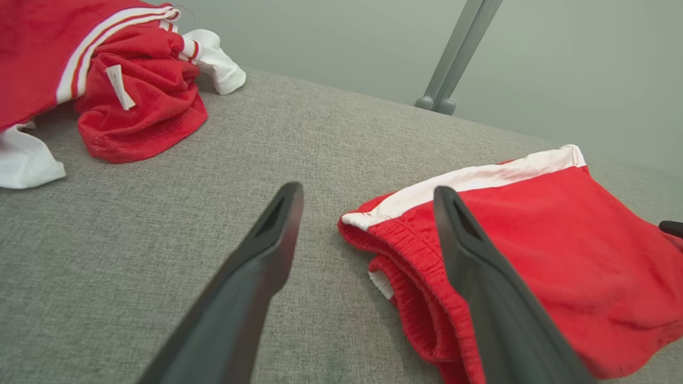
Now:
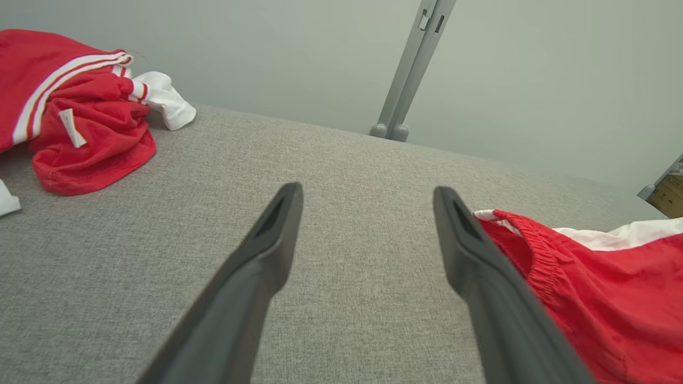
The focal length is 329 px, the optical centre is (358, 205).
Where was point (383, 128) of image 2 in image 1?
[429, 101]
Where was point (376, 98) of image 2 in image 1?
[424, 69]
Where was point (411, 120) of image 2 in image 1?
[459, 92]
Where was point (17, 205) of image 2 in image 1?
[62, 172]
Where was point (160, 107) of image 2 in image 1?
[211, 68]
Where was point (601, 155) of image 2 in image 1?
[664, 142]
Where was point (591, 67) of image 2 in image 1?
[666, 43]
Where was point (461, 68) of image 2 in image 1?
[520, 39]
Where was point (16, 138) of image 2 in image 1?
[60, 97]
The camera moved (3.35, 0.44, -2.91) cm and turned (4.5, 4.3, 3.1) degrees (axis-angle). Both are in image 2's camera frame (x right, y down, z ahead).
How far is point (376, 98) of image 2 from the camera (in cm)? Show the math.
In image 1: (424, 69)
Lens distortion: small
Without the rotation = (424, 69) rotated by (-4.5, -4.3, -3.1) degrees = (391, 97)
Parallax in x = 391 - 376 = 15 px
Pixels from centre = 391 - 358 = 33 px
Depth = (focal length * move right - pixels from centre * move ahead) / parallax = (329 * 3.35 - 33 * (-2.91)) / 15 = (1102.15 - (-96.03)) / 15 = 1198.18 / 15 = 79.9 cm
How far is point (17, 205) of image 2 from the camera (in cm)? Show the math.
In image 1: (62, 172)
Lens distortion: too large to triangulate
Depth ≈ 19.5 cm
